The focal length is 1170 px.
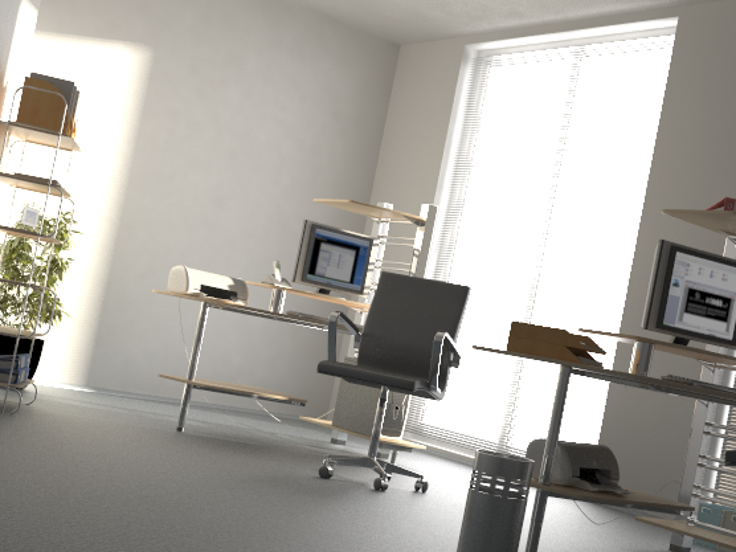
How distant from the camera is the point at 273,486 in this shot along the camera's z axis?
4.91 m

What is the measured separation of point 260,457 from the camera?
5902 millimetres

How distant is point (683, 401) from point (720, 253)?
842mm

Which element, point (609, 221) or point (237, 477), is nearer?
point (237, 477)

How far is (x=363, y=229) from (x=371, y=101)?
0.99 m

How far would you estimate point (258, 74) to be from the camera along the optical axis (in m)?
8.54

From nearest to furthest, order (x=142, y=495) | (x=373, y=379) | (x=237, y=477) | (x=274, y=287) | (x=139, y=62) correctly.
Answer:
(x=142, y=495) < (x=237, y=477) < (x=373, y=379) < (x=274, y=287) < (x=139, y=62)

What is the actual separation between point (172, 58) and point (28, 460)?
431 cm

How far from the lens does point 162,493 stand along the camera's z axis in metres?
4.21

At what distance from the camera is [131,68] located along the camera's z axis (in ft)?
26.2

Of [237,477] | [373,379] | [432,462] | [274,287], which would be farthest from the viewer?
[432,462]

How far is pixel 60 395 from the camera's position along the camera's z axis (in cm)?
727

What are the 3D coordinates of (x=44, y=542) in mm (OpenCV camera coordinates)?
(-828, 684, 3063)

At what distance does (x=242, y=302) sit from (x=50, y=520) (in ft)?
11.4

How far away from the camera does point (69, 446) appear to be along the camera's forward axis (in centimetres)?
499

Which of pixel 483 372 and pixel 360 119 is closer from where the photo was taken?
pixel 483 372

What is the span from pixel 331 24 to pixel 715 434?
16.0ft

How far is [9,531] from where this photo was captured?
10.2 ft

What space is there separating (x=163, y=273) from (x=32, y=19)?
2.12 metres

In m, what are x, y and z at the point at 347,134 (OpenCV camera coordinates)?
(-0.15, -1.07, 9.01)

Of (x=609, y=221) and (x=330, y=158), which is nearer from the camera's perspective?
(x=609, y=221)

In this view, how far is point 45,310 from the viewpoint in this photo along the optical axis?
23.1 feet

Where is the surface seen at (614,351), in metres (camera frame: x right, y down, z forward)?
(1.51, 0.46, 7.07)
